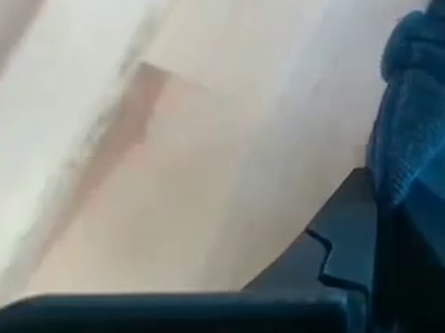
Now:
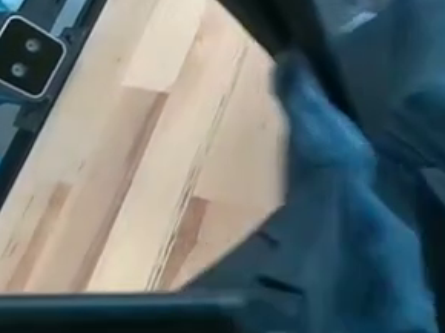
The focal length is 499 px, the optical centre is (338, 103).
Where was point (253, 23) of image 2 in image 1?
moved
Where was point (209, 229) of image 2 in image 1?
[168, 115]
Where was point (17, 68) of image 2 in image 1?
out of view
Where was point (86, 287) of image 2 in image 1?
out of view
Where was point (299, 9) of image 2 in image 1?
out of view
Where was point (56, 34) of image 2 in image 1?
out of view
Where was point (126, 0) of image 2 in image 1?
out of view
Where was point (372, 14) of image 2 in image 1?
out of view
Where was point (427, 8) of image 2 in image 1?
out of view
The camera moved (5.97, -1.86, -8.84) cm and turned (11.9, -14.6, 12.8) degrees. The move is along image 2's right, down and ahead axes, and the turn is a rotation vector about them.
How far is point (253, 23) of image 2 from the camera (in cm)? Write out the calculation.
In image 1: it moved, so can't triangulate
Estimated depth ≈ 14.6 cm
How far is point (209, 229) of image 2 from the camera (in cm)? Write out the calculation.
In image 1: (168, 115)
Lens distortion: small
With the camera's turn undone = (168, 115) rotated by (-11.9, 14.6, -12.8) degrees = (316, 240)
Shift in x = 316 − 209 = 107 px
Pixels from centre = 316 − 338 = -22 px
Depth = (focal length × move right − pixels from centre × move ahead) / shift = (499 × 5.97 − (-22) × (-8.84)) / 107 = (2979.03 − 194.48) / 107 = 2784.55 / 107 = 26.0 cm
